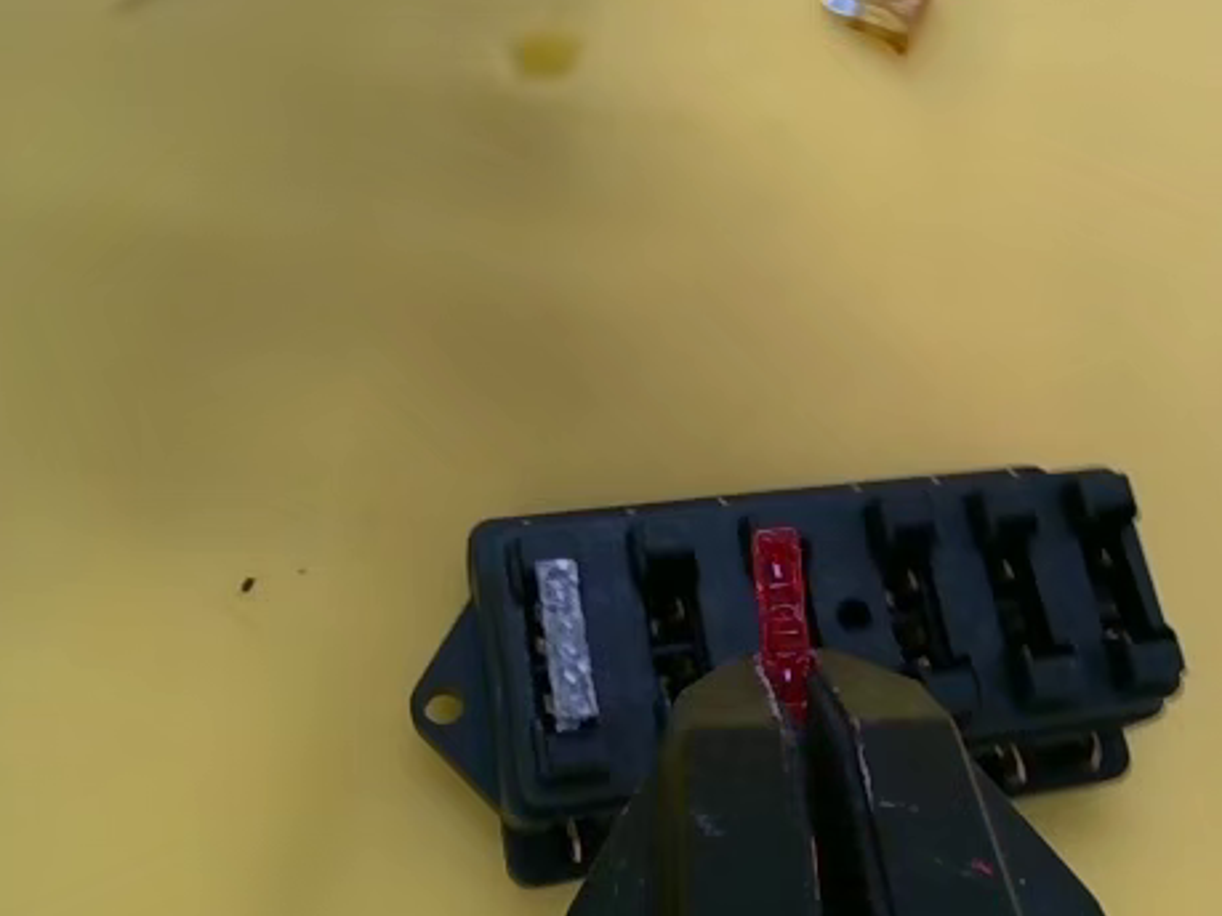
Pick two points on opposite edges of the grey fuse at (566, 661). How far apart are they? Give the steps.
Physical size ~ 2.2 cm
Edge pixels: (553, 561), (576, 727)
Apparent size = sqrt((576 - 553)**2 + (727 - 561)**2) = 168 px
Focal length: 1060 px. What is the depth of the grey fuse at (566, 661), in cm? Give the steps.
Depth = focal length * physical size / apparent size = 1060 * 2.2 / 168 = 13.9 cm
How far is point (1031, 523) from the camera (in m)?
0.143
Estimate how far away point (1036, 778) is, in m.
0.148
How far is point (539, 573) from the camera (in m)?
0.134
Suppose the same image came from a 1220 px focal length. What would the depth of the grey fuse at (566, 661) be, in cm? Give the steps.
Depth = focal length * physical size / apparent size = 1220 * 2.2 / 168 = 16.0 cm
